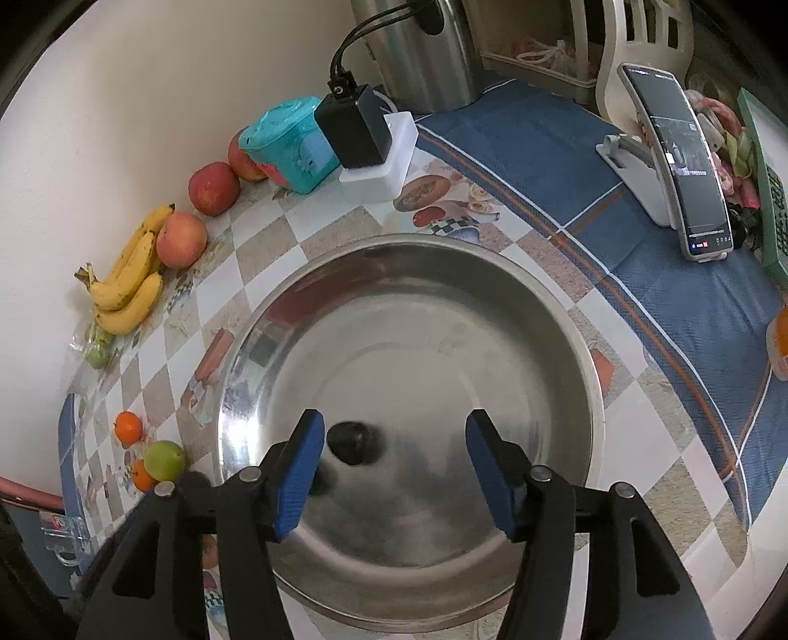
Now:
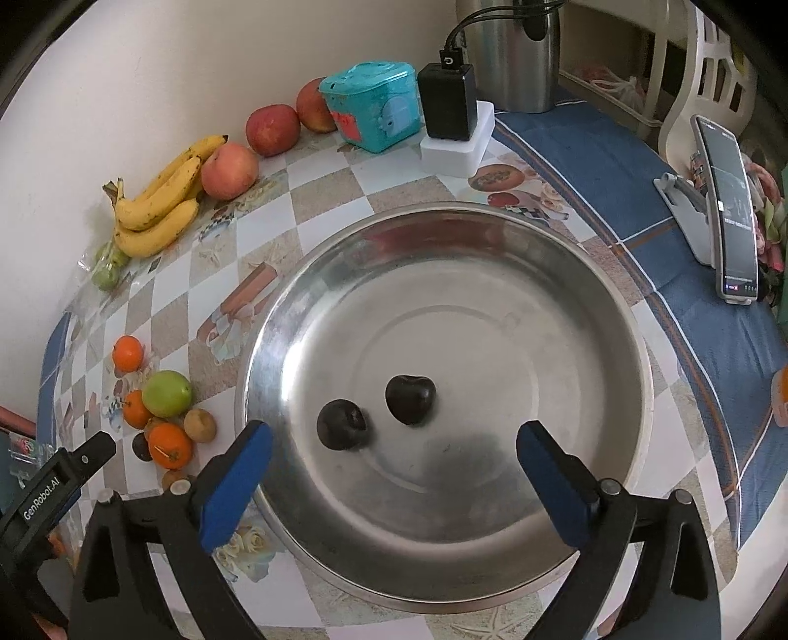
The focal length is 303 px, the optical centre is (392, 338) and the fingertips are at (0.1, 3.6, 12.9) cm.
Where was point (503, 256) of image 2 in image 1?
[429, 280]
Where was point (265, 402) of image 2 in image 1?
[239, 461]
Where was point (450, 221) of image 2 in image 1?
[370, 258]
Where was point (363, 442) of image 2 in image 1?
[329, 485]
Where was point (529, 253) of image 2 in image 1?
[452, 272]
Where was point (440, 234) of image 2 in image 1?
[363, 272]
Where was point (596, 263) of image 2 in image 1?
[531, 263]
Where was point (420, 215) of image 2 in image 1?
[340, 260]
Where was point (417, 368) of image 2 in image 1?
[362, 410]
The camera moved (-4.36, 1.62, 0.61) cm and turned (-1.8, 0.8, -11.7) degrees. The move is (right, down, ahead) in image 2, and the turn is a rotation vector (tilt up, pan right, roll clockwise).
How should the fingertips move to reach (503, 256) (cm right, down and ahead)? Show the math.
Match in image 1: (429, 280)
Lens distortion: too large to triangulate
Estimated depth ≈ 18.5 cm
Right of the camera ≈ 7.3 cm
Down from the camera ≈ -5.4 cm
Offset = (right, down, depth) − fingertips = (7.3, -5.4, 18.5) − (0.1, 3.6, 12.9) = (7.2, -9.0, 5.6) cm
Between the fingers? no
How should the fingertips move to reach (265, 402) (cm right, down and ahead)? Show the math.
Match in image 1: (239, 461)
Lens distortion: too large to triangulate
Estimated depth ≈ 17.1 cm
Right of the camera ≈ -7.8 cm
Down from the camera ≈ 3.9 cm
Offset = (right, down, depth) − fingertips = (-7.8, 3.9, 17.1) − (0.1, 3.6, 12.9) = (-7.9, 0.3, 4.2) cm
Between the fingers? no
